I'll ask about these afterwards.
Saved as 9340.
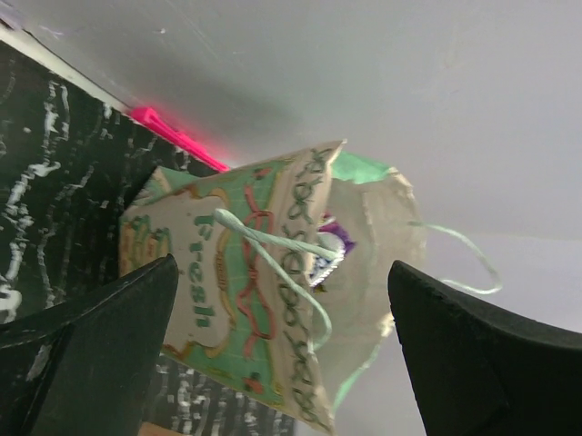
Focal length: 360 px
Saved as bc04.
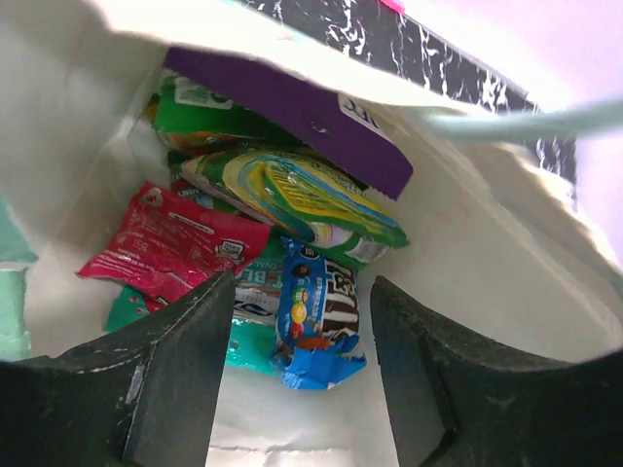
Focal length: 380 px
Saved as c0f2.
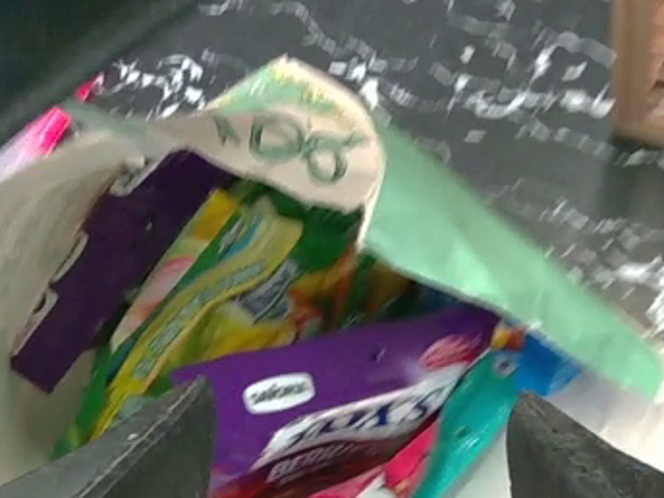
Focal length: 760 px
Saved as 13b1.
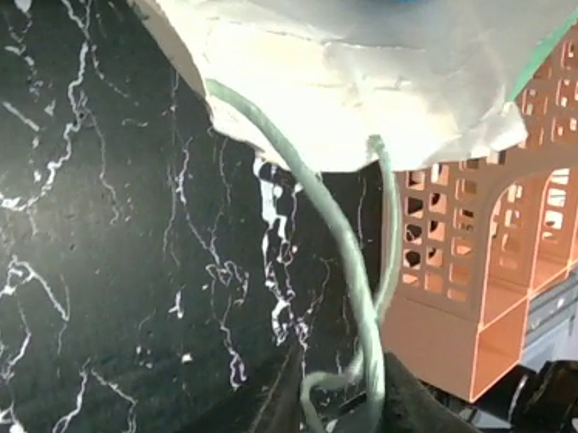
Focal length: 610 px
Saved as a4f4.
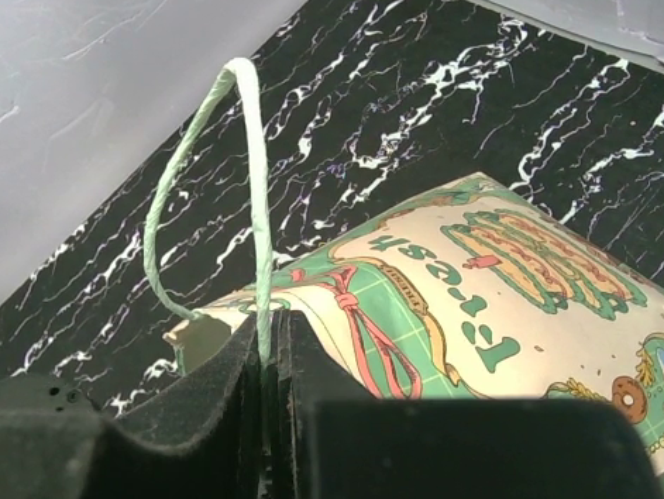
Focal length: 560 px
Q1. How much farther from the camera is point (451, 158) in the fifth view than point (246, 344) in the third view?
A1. 21.6 centimeters

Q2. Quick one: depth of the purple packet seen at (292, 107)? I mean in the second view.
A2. 17.7 centimeters

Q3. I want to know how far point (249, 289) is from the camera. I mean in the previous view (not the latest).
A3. 37.6 centimeters

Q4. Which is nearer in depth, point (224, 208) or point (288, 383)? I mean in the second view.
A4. point (288, 383)

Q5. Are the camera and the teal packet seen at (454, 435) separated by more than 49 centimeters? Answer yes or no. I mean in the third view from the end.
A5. no

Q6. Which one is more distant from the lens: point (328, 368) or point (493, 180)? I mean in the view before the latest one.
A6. point (328, 368)

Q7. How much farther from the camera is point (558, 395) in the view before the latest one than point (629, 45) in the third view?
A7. 17.1 centimeters

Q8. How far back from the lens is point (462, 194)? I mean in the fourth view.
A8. 40.7 centimeters

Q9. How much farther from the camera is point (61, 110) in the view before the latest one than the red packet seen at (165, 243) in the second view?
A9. 7.0 centimeters

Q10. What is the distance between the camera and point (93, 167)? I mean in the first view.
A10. 31.3 centimeters

